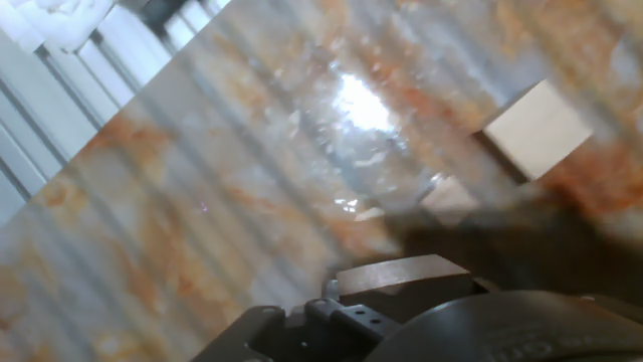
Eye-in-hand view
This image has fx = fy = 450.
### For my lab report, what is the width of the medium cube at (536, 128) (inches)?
2.0 in

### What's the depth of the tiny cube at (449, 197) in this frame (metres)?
0.327 m

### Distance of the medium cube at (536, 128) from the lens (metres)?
0.304 m

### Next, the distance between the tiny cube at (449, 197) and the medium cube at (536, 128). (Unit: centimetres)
7.3 cm

